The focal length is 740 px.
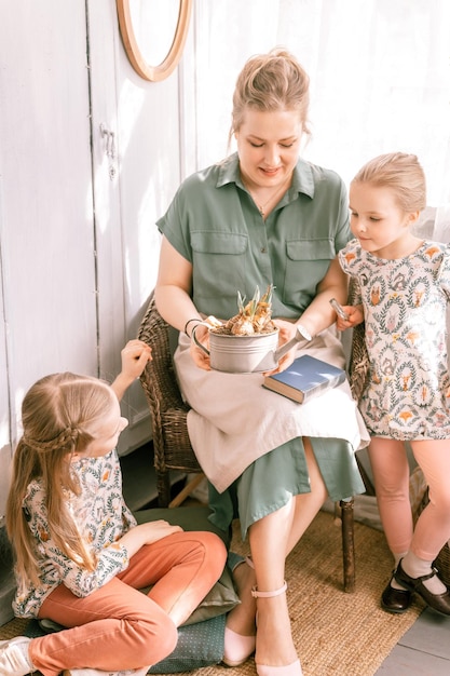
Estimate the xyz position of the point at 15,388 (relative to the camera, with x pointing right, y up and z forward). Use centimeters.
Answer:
(-53, -13, 188)

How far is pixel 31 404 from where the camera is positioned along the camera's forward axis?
1.59 m

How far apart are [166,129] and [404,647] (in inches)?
64.5

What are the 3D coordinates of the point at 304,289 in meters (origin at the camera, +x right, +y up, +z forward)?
(0.23, 0.14, 2.14)

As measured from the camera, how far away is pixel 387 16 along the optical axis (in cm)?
218

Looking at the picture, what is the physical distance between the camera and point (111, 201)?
2133 mm

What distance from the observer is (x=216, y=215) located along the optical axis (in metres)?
2.07

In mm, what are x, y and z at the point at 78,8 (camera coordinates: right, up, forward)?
(-376, 844, 1899)

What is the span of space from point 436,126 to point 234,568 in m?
1.39

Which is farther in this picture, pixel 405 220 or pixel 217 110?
pixel 217 110

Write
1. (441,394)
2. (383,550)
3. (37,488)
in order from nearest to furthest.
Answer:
(37,488) → (441,394) → (383,550)

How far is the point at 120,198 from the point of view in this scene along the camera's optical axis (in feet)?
7.11

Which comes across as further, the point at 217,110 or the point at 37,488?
the point at 217,110

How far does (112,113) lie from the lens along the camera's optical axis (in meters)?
2.07

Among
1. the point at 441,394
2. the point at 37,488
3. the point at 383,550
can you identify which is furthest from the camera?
the point at 383,550

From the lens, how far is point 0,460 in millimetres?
1883

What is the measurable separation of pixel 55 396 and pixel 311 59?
4.61ft

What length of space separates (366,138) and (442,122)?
24 centimetres

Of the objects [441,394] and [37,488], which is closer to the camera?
[37,488]

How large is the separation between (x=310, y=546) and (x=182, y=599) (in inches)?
25.5

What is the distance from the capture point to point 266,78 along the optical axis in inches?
72.8

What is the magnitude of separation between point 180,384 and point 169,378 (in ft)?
0.32

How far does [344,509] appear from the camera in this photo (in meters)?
2.02
